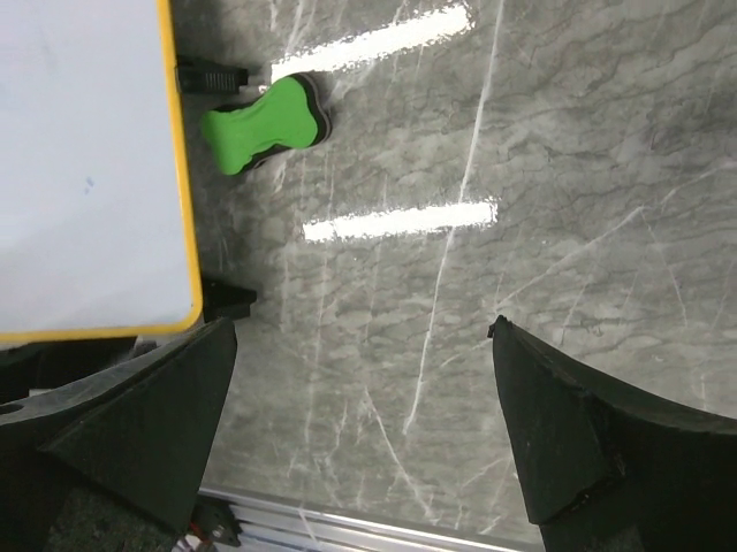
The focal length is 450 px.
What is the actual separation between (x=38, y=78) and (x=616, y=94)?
273 millimetres

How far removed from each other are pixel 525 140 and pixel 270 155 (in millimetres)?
142

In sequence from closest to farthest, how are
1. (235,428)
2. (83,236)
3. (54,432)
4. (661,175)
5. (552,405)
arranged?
(54,432) → (552,405) → (661,175) → (83,236) → (235,428)

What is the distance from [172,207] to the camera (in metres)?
0.265

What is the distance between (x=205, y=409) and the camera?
125 mm

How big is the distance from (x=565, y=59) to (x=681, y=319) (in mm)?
141

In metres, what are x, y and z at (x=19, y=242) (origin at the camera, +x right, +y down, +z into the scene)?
(-0.211, -0.019, 0.263)

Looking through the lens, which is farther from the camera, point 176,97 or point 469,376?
point 469,376

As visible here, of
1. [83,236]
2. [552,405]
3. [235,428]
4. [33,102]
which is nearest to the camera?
[552,405]

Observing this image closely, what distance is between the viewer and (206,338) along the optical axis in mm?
126

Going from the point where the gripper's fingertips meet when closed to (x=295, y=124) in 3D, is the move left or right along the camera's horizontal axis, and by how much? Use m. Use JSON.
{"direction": "left", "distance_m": 0.038}

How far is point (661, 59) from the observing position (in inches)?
7.23

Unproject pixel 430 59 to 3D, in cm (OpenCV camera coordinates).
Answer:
(2.5, -10.3, 21.5)

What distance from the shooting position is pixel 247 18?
23.8 centimetres

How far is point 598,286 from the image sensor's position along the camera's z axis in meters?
0.236

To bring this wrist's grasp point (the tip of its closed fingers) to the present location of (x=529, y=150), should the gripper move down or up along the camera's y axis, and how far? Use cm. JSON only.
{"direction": "up", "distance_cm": 7.8}

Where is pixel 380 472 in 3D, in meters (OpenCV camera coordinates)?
(0.002, 0.164, 0.373)

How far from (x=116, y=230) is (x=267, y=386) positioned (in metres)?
0.173

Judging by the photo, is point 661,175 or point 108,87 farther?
point 108,87

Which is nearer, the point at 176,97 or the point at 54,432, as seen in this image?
the point at 54,432

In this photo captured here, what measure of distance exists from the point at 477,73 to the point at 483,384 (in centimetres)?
18.7

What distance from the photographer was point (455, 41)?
0.682 feet

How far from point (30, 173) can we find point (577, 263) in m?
0.298

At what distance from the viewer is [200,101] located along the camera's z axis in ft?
0.892

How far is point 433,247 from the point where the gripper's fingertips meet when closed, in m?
0.123

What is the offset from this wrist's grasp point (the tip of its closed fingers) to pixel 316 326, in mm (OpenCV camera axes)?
(-38, 19, 174)

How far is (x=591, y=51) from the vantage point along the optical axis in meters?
0.191
